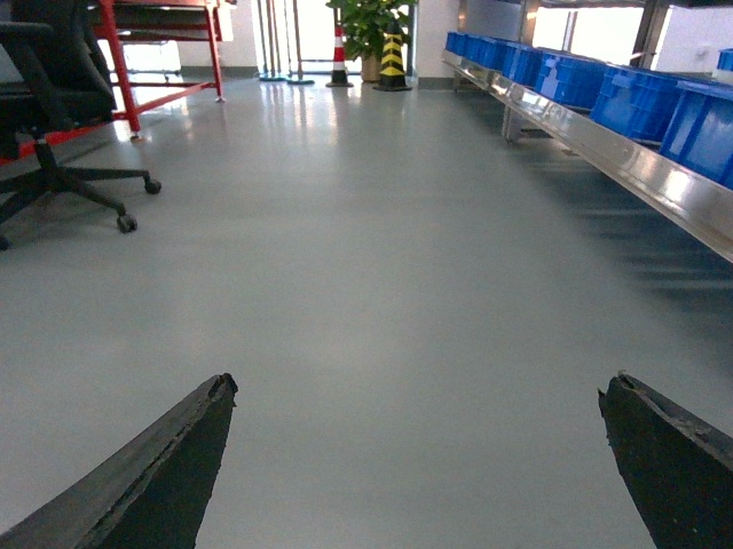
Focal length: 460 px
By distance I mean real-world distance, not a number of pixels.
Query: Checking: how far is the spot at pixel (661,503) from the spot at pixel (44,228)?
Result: ~76.5 inches
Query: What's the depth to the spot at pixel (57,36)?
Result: ~53.7 inches
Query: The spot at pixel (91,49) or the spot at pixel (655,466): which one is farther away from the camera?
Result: the spot at pixel (91,49)
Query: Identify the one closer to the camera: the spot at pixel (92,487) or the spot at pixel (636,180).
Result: the spot at pixel (92,487)
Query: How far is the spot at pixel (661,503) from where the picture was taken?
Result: ~3.2 inches
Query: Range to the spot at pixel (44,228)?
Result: ~62.7 inches
